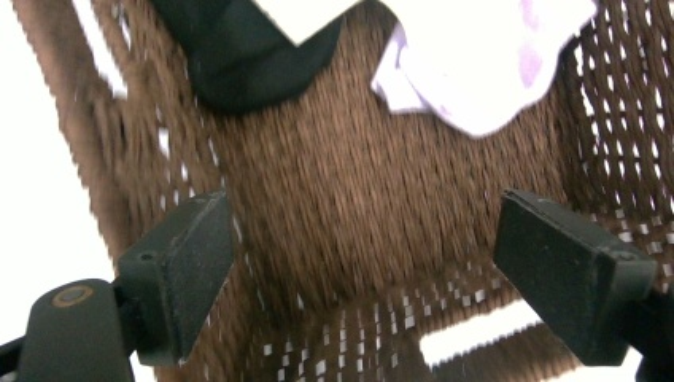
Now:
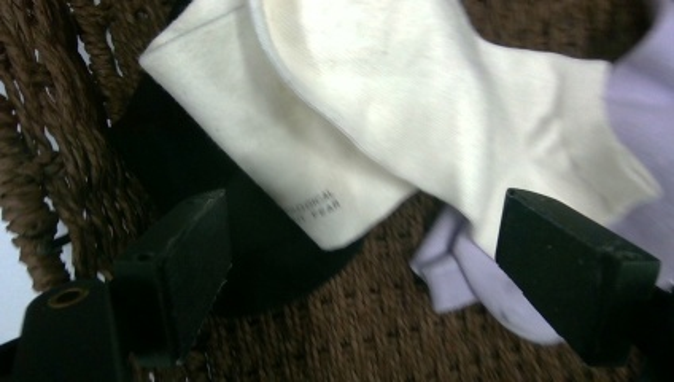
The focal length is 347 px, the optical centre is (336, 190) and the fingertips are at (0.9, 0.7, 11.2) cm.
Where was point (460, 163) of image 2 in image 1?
out of view
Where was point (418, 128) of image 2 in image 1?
out of view
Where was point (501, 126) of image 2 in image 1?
out of view
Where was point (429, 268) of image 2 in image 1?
[386, 86]
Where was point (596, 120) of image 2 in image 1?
out of view
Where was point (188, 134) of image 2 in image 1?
out of view
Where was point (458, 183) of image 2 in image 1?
out of view
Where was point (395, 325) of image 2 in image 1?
[366, 143]
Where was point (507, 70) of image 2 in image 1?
out of view
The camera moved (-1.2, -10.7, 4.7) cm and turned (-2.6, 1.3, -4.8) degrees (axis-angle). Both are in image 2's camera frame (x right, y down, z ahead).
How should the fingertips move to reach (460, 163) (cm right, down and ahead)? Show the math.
Match in image 1: out of view, so can't triangulate
Depth ≈ 12.7 cm
Right of the camera = (x - centre x) * depth / focal length = (460 - 336) * 12.7 / 347 = 4.5 cm
Down from the camera = (y - centre y) * depth / focal length = (163 - 190) * 12.7 / 347 = -1.0 cm
Offset = (right, down, depth) - fingertips = (4.5, -1.0, 12.7) - (0.9, 0.7, 11.2) = (3.6, -1.7, 1.5) cm
Is that point where the fingertips would close? no
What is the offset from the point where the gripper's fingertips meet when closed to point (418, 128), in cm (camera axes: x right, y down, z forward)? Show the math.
Match in image 1: out of view, so can't triangulate
Depth ≈ 12.2 cm
Right of the camera = (x - centre x) * depth / focal length = (418 - 336) * 12.2 / 347 = 2.9 cm
Down from the camera = (y - centre y) * depth / focal length = (128 - 190) * 12.2 / 347 = -2.2 cm
Offset = (right, down, depth) - fingertips = (2.9, -2.2, 12.2) - (0.9, 0.7, 11.2) = (2.0, -2.9, 1.0) cm
Is that point where the fingertips would close? no
